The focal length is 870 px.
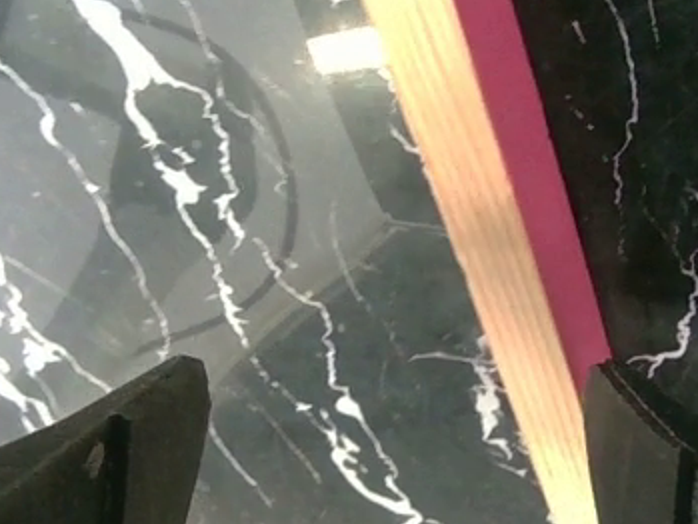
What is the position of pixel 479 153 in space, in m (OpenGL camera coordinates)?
(0.020, 0.017, -0.134)

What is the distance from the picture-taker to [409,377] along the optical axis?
0.204m

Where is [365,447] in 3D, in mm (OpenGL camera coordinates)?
(5, -49, -231)

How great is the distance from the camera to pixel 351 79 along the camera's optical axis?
0.528 ft

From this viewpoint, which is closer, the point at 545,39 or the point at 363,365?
the point at 545,39

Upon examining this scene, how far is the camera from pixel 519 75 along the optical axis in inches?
5.45

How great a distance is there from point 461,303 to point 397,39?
6.9cm

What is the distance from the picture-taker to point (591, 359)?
0.162 meters

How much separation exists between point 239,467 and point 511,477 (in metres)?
0.093

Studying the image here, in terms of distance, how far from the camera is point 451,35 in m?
0.126

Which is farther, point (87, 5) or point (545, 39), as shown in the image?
point (87, 5)

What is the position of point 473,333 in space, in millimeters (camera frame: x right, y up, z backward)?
(27, -15, -186)

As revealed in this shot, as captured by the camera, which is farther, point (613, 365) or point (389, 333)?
point (389, 333)

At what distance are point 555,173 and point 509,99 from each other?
0.057ft

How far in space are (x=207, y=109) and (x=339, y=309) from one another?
0.053 m

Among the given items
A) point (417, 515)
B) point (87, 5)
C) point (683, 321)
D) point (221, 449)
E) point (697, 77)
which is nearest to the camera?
point (697, 77)

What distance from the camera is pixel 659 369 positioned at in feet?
0.552

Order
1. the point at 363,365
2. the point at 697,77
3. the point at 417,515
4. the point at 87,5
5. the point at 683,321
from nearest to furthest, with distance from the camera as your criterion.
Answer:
the point at 697,77 < the point at 683,321 < the point at 87,5 < the point at 363,365 < the point at 417,515

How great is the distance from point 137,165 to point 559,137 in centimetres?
10.1

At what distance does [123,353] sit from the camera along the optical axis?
256 mm

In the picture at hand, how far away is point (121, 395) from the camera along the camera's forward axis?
0.127 meters

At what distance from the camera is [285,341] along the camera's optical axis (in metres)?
0.218
